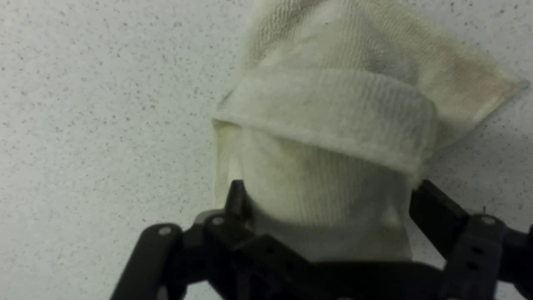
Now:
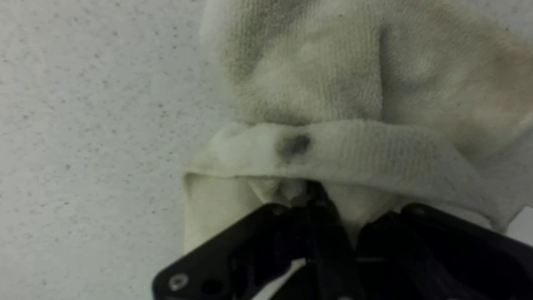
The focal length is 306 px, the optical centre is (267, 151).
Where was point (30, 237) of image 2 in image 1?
out of view
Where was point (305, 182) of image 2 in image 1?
moved
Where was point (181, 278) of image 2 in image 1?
on the gripper
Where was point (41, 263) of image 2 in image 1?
out of view
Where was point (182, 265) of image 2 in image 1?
on the gripper
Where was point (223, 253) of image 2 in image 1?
on the gripper
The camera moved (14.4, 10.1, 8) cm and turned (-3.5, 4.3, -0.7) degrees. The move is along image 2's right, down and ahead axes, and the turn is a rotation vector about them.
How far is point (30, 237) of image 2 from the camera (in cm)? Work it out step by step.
Match in image 1: out of view, so can't triangulate
Estimated depth ≈ 21.1 cm
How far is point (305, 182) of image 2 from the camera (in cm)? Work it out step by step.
Match in image 1: it moved, so can't triangulate
Estimated depth ≈ 14.9 cm
